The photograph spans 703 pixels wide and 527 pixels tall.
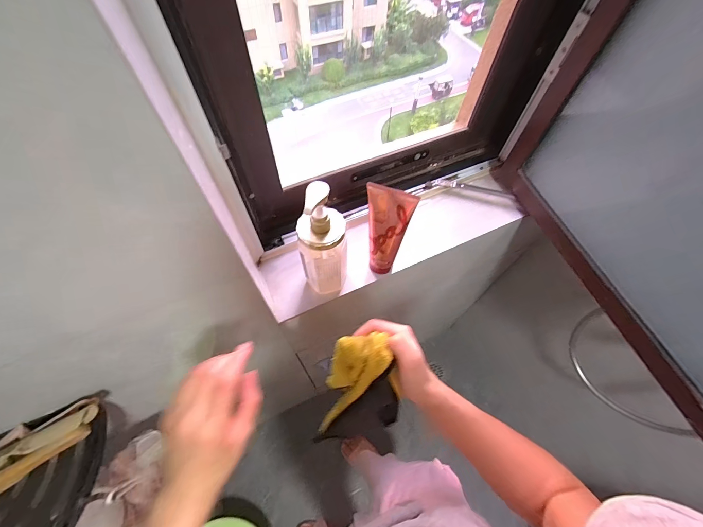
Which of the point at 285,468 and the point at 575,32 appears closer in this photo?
the point at 575,32

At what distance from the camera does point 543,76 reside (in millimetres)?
568

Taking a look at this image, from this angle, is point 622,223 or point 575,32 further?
point 575,32

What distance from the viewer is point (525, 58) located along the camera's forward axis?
22.88 inches

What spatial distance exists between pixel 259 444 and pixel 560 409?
1.191m

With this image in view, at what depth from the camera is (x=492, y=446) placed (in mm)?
371

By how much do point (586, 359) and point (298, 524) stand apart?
45.17 inches

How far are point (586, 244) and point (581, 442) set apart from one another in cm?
95.8

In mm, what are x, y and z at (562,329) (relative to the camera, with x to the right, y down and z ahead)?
(657, 206, 935)

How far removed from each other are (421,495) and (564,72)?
0.709 meters

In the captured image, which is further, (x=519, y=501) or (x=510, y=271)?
(x=510, y=271)

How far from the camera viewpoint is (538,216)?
0.608 meters

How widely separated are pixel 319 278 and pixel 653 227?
1.522 feet

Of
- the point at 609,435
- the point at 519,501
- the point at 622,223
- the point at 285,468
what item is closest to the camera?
the point at 519,501

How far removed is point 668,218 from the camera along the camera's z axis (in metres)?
0.367

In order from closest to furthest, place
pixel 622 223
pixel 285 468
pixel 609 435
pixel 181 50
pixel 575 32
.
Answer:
pixel 181 50 < pixel 622 223 < pixel 575 32 < pixel 609 435 < pixel 285 468

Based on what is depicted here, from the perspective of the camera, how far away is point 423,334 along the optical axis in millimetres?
1613

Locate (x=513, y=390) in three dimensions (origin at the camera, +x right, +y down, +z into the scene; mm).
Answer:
(691, 542, 1286)

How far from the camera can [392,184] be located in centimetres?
69.8

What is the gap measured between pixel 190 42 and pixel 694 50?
53.0 cm

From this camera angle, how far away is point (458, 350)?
1502 mm

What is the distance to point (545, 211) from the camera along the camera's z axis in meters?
0.586

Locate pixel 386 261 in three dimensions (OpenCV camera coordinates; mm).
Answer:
(63, -4, 542)
